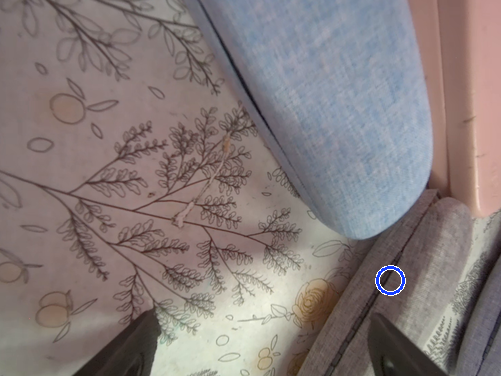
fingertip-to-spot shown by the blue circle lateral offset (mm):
61 to the right
